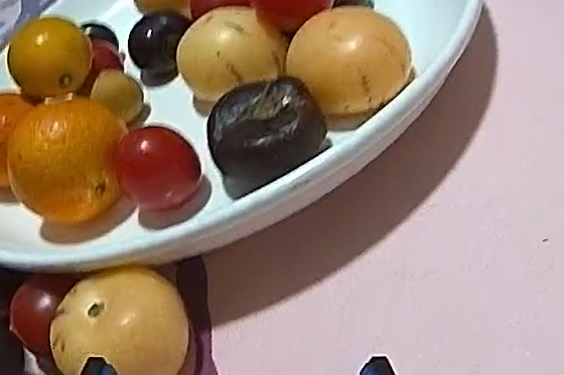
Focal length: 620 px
In reality, the larger of the red tomato at (161, 173) and the yellow-orange round fruit at (60, 151) is the yellow-orange round fruit.
Compared with the yellow-orange round fruit at (60, 151), the dark fruit at (267, 128) sits to the right in the photo.
Horizontally in the image, the dark fruit at (267, 128) is, relative to the red tomato at (161, 173), to the right.
